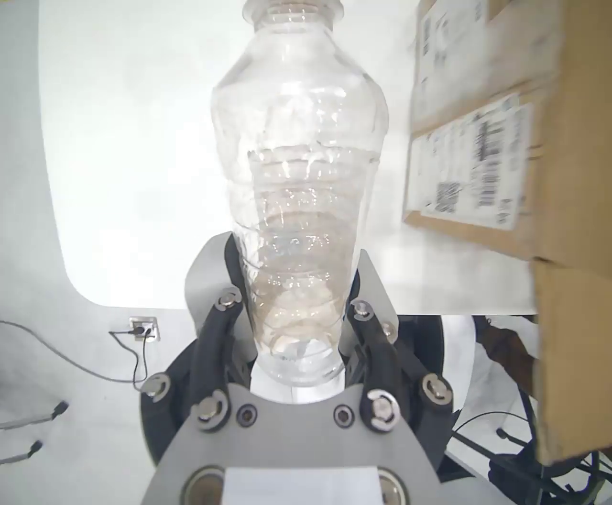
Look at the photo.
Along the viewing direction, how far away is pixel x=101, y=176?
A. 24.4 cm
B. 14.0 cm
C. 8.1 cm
A.
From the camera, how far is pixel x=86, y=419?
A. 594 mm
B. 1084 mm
B.
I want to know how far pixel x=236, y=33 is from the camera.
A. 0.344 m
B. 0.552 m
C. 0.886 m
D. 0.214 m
D.
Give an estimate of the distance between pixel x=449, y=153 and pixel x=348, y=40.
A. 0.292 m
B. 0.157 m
B.
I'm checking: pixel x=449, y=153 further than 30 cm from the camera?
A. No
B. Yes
A.
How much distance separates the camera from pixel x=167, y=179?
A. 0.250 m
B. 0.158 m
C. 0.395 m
A.
